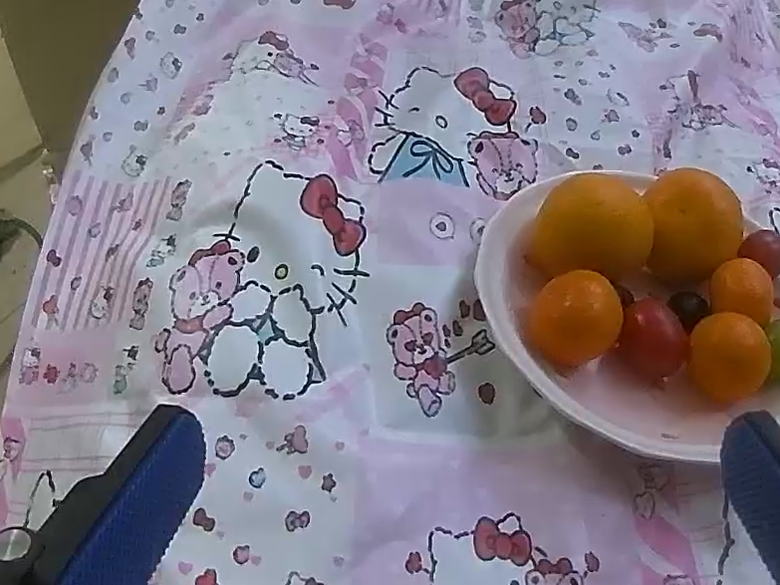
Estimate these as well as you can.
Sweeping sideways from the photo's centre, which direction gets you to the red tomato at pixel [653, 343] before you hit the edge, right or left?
Right.
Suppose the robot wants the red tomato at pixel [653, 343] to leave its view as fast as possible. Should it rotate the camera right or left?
Left.
